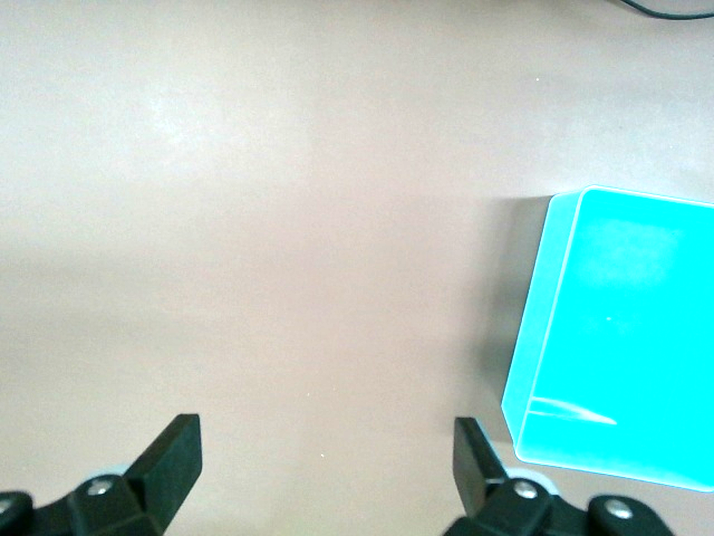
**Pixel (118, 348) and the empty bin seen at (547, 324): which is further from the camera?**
Pixel (118, 348)

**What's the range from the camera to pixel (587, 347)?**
~575mm

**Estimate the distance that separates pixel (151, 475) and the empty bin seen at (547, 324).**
~442mm

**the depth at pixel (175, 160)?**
~555mm

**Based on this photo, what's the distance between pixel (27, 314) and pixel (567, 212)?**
~719mm

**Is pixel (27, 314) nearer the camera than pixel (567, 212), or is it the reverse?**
Pixel (567, 212)

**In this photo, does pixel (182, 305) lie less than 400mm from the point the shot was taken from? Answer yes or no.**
No

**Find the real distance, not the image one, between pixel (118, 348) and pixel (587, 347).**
~647mm

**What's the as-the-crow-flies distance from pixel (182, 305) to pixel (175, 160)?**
~194mm

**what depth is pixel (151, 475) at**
~114mm

